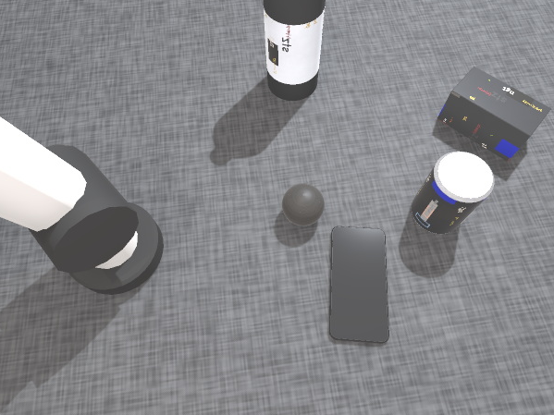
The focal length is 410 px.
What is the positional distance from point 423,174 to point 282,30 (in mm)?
301

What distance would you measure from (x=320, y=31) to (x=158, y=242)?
38.4 cm

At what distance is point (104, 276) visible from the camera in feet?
1.759

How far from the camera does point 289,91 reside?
683 millimetres

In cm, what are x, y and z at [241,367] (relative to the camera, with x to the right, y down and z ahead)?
(-4.5, 20.4, 51.7)

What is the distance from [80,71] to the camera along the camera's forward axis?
741 millimetres

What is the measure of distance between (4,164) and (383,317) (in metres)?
0.449

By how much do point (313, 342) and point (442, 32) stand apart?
0.615 m

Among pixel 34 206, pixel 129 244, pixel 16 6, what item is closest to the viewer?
pixel 34 206

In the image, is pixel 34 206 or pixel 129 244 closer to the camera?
pixel 34 206

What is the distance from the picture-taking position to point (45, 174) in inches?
14.37

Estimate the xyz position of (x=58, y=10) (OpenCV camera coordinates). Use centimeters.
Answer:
(-43.4, -39.1, 81.3)

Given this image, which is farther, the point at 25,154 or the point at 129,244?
the point at 129,244

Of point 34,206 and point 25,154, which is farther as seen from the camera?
point 34,206

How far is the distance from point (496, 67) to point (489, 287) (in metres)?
0.411

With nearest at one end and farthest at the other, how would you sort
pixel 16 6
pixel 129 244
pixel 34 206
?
pixel 34 206
pixel 129 244
pixel 16 6

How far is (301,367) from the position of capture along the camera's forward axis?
0.515 m

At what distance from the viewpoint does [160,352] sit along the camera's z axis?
52.6cm

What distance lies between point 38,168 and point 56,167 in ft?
0.091

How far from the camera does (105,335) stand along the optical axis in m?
0.537

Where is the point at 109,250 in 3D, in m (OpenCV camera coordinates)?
(-0.194, 0.050, 0.472)

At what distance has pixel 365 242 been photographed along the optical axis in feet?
1.896

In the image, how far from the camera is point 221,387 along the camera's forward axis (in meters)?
0.507
